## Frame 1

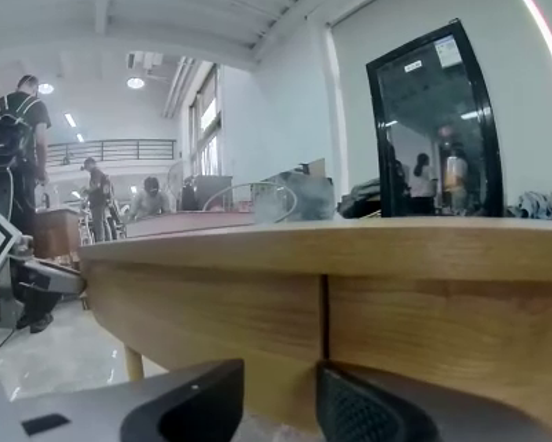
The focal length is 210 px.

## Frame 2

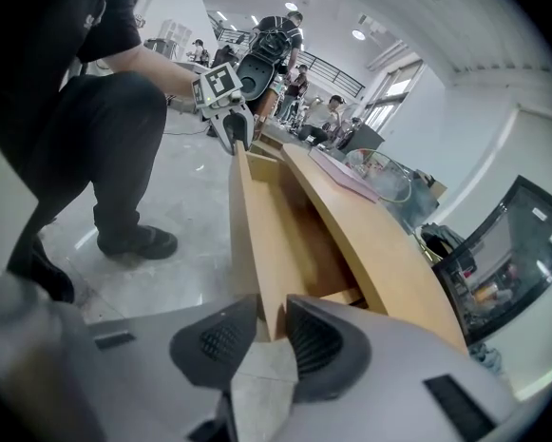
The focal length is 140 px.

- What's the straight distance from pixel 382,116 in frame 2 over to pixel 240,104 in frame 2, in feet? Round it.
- Approximately 17 feet.
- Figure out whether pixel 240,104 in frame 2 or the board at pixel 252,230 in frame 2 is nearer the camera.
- I'd say the board at pixel 252,230 in frame 2.
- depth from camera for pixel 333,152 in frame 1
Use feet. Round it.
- Roughly 6 feet.
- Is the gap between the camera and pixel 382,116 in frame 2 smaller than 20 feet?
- Yes.
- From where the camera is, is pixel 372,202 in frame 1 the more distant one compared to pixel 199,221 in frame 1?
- Yes.
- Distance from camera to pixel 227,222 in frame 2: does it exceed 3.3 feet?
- No.
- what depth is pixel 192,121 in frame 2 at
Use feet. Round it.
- Its depth is about 5 feet.
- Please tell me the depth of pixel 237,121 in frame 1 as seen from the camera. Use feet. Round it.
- About 11 feet.
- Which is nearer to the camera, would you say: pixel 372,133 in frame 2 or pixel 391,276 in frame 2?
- Pixel 391,276 in frame 2 is closer.
